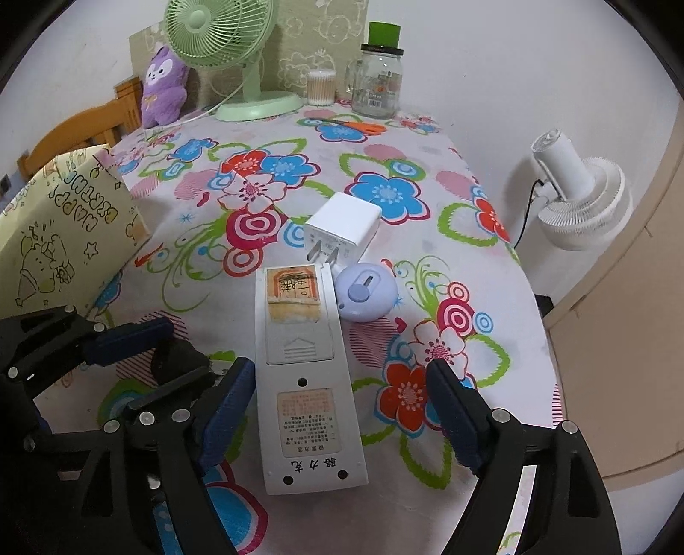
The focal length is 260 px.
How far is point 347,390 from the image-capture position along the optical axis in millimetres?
111

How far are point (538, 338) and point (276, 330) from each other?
18.1cm

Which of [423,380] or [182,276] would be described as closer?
[423,380]

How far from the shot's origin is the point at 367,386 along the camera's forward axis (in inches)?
5.16

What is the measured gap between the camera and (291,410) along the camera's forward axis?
10.4cm

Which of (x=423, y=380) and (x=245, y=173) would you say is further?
(x=245, y=173)

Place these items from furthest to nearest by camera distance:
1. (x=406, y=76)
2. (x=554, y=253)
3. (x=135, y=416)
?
(x=554, y=253) → (x=406, y=76) → (x=135, y=416)

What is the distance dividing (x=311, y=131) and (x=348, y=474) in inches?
15.25

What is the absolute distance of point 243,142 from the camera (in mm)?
298

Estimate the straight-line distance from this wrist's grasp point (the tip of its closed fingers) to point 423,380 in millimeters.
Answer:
47

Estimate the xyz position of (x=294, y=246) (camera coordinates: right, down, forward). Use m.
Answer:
(-0.032, -0.033, 0.186)

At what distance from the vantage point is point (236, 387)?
3.60 inches

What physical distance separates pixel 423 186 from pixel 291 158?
0.149 meters

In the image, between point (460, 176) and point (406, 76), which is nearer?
point (460, 176)

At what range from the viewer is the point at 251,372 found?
109 millimetres

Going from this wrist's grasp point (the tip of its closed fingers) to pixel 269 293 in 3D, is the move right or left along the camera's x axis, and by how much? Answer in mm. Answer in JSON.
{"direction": "left", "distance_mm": 39}

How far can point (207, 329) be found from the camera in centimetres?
14.3

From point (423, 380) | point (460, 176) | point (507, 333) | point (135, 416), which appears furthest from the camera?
point (460, 176)

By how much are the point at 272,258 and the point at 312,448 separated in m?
0.126

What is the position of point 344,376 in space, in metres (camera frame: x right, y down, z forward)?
(0.002, 0.038, 0.115)

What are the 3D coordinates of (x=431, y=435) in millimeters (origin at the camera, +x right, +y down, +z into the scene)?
(48, 74, 116)

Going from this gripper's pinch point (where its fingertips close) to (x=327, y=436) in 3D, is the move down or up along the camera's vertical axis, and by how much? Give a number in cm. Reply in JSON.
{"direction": "down", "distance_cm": 2.4}

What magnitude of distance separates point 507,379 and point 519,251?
883 mm

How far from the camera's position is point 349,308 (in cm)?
14.5

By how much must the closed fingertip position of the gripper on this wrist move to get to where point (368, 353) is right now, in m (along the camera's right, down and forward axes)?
(0.015, -0.003, 0.013)

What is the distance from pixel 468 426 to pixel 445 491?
0.069 metres

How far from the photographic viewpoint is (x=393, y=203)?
225mm
